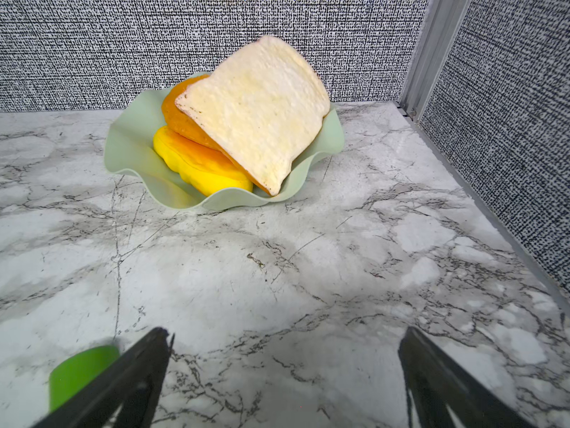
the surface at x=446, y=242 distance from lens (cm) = 21.2
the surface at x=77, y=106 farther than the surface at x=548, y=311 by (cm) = 20.9
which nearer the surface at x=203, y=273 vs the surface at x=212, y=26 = surface at x=203, y=273
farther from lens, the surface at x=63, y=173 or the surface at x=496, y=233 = surface at x=63, y=173
